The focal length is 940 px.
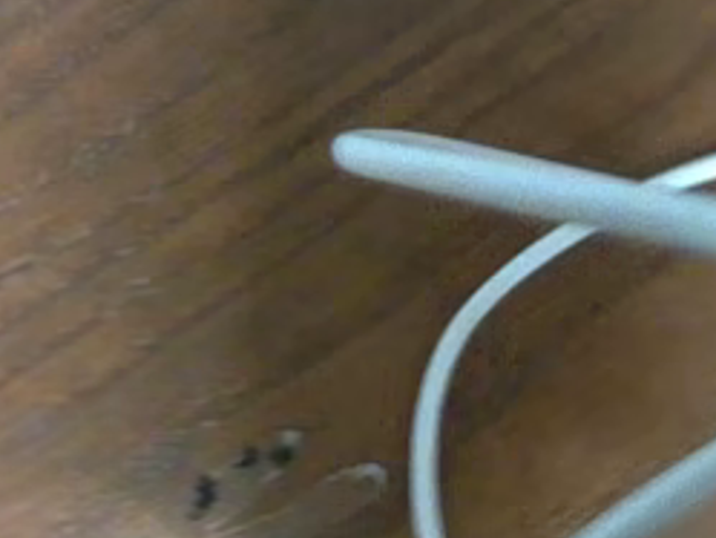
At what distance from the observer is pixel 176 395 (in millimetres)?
133

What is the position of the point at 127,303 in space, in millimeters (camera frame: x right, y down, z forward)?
(-31, 5, 135)

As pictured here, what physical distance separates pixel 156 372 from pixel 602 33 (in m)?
0.077

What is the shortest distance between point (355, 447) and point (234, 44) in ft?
0.189

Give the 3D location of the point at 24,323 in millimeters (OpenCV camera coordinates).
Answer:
(-45, 8, 137)

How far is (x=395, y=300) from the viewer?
0.422ft

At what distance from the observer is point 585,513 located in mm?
123

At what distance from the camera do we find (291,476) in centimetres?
13.0

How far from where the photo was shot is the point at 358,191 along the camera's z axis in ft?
0.428

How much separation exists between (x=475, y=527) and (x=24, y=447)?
6.3 centimetres

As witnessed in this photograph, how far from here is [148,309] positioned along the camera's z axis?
13.4 cm

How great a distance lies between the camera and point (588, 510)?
0.403 feet

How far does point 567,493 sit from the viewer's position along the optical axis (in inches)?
4.86

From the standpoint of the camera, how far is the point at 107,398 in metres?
0.135

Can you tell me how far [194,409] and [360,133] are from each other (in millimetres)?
44

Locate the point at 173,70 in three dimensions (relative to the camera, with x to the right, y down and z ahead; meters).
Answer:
(-0.024, -0.027, 0.136)

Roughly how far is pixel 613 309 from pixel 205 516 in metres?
0.063

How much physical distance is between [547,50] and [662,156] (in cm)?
2.1
